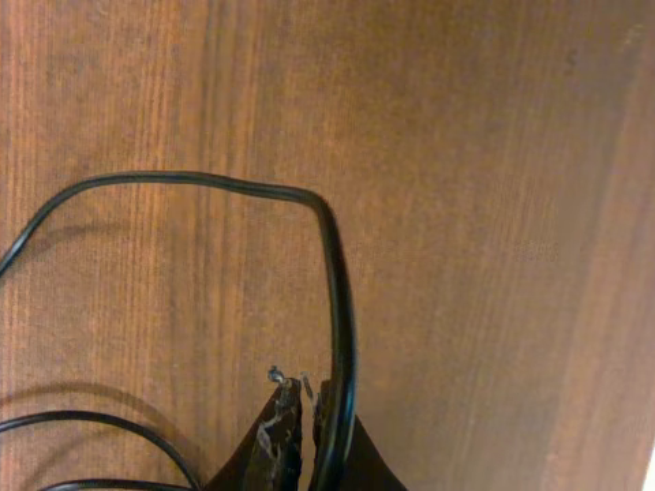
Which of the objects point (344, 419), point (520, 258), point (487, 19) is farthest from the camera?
point (520, 258)

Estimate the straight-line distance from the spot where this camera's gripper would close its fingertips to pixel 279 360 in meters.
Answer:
0.124

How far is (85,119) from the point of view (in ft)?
0.528

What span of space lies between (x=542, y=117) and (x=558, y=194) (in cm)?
5.0

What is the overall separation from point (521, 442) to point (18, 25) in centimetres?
36.3

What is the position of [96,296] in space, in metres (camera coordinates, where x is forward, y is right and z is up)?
(0.174, -0.092, -0.020)

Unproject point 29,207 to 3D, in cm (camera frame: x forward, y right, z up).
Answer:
(15.8, -10.9, 1.4)

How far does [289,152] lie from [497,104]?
0.125m

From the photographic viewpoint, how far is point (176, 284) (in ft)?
0.613

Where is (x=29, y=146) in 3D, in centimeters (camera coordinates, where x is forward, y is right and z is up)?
(15.5, -10.7, 3.5)

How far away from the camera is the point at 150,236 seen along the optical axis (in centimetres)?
17.9

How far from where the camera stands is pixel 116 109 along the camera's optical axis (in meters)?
0.165

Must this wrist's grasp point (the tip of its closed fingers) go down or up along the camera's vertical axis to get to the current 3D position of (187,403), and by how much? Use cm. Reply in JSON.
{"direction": "down", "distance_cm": 3.8}

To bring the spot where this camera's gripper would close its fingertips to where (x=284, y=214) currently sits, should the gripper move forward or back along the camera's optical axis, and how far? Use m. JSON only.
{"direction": "forward", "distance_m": 0.107}

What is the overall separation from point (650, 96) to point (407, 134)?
0.200m

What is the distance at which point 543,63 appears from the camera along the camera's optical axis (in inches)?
9.99

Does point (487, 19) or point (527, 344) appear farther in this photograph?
point (527, 344)

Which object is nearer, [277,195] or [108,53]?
[108,53]

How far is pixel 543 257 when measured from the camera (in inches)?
11.20

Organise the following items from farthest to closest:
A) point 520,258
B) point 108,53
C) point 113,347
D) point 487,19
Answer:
point 520,258
point 487,19
point 113,347
point 108,53

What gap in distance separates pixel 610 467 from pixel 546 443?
0.098 meters

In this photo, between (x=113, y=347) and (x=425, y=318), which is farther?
(x=425, y=318)

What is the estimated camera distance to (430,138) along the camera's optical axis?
0.229 meters

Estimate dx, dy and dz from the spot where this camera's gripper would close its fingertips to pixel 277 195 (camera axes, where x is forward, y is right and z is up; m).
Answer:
(0.104, -0.020, 0.056)

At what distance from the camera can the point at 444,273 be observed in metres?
0.251

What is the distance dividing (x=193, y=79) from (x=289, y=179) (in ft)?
0.188

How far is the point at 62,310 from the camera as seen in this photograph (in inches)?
6.67
